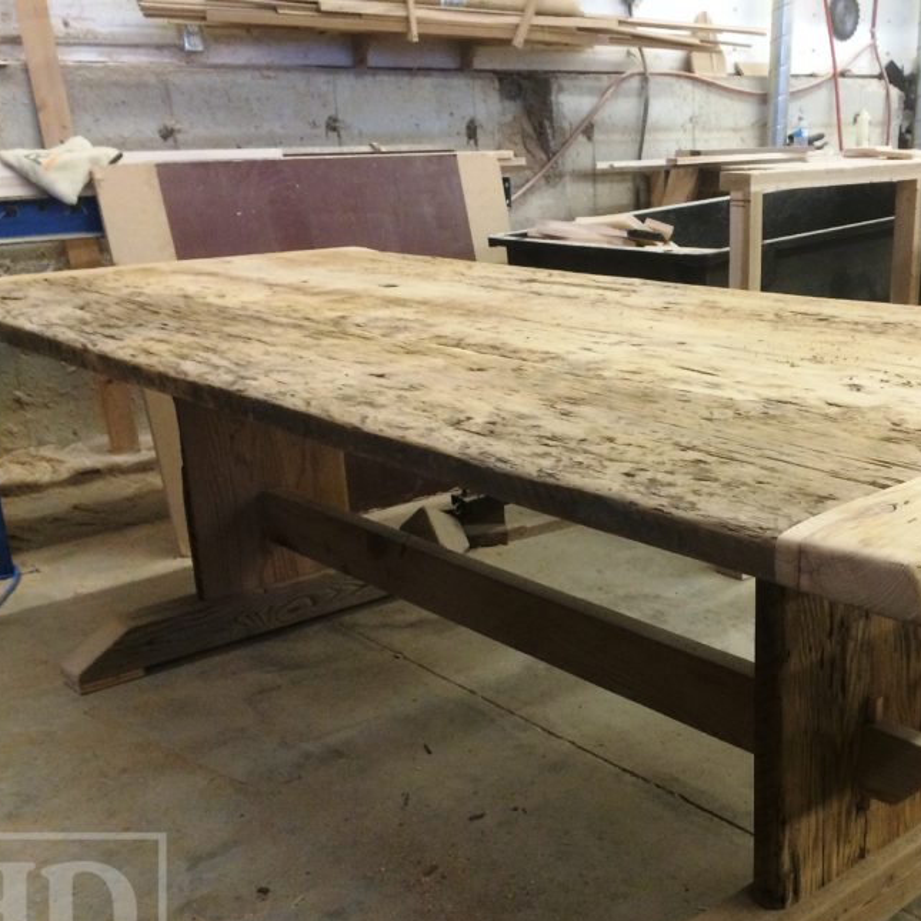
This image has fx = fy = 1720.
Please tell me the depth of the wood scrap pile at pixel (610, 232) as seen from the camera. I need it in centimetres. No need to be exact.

423cm

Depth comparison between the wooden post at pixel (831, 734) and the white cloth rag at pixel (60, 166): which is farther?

The white cloth rag

